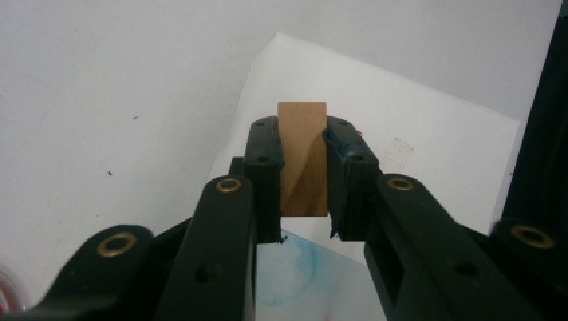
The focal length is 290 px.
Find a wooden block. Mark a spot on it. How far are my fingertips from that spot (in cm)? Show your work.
Where the fingertips would meet: pixel (297, 148), depth ≈ 10.8 cm
Wooden block: pixel (304, 157), depth ≈ 10.1 cm
Forward = object depth − fingertip depth = 10.1 − 10.8 = -0.7 cm
Right of the fingertips ≈ 0.2 cm
Down from the fingertips ≈ 0.3 cm
Distance = √(forward² + right² + down²) = √((-0.7)² + 0.2² + 0.3²) = 0.8 cm
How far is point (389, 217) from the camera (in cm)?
6.9
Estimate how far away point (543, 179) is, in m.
0.159
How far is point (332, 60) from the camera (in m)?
0.177
